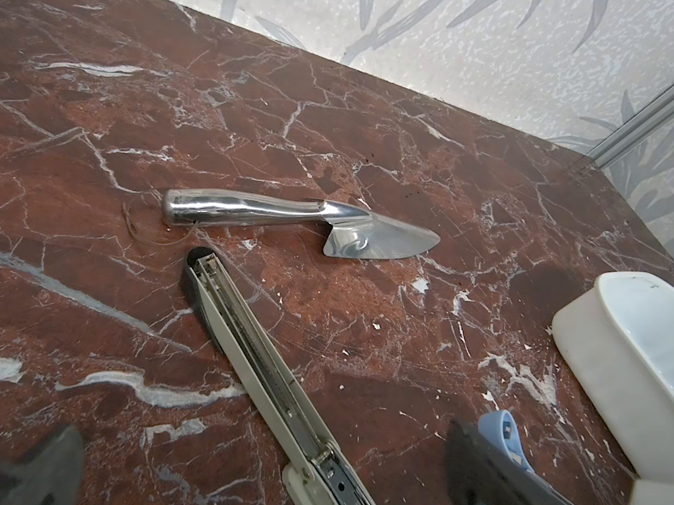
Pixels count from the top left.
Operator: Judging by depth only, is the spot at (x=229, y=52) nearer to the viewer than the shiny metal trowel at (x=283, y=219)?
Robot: No.
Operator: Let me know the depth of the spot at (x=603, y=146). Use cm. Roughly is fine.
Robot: 89 cm.
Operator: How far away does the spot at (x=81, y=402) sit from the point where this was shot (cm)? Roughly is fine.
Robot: Depth: 18 cm.
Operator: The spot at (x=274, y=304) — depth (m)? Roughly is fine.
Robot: It's 0.28 m away.
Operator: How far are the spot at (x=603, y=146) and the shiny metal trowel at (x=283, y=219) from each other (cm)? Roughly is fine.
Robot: Just about 85 cm.
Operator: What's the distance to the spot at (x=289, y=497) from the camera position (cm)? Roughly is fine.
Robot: 22 cm from the camera.
